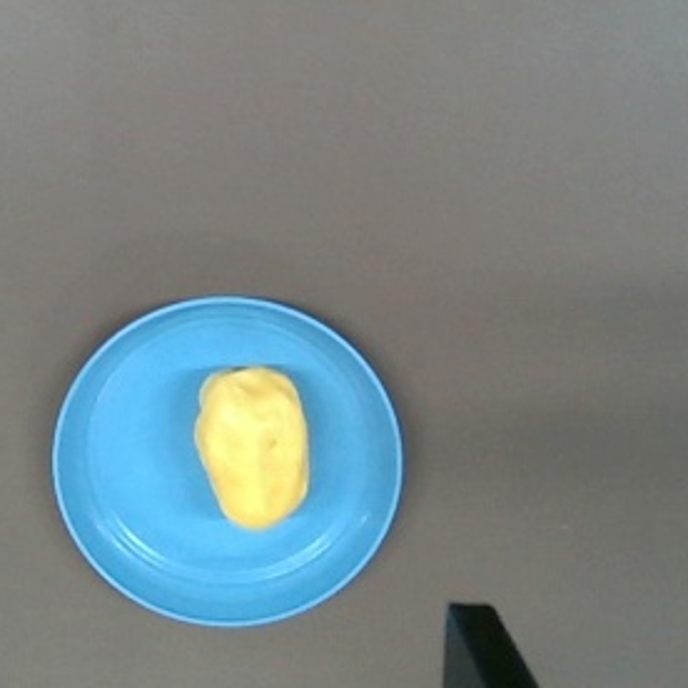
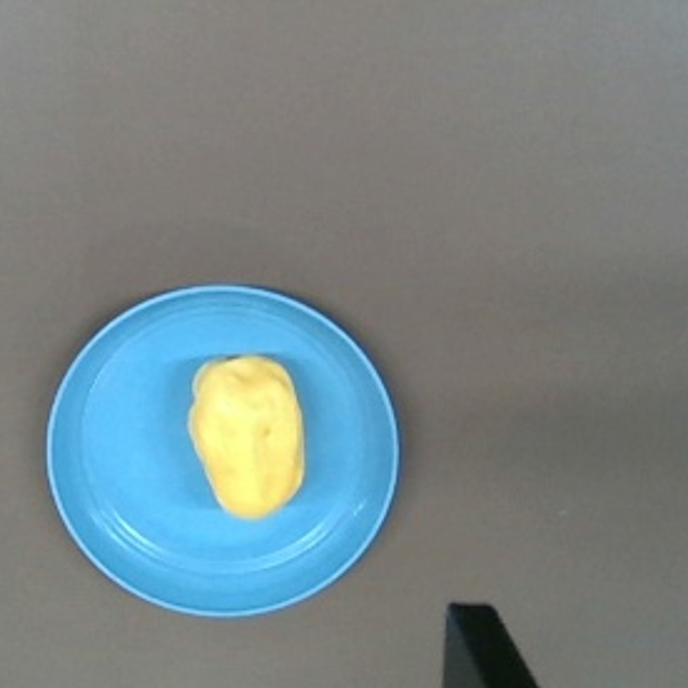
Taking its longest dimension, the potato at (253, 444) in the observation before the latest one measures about 3 inches.
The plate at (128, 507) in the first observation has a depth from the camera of 22 inches.
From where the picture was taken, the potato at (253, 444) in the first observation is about 20 inches away.
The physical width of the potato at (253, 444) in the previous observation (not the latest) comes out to 2 inches.
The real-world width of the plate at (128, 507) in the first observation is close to 8 inches.
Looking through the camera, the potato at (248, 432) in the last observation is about 20 inches away.
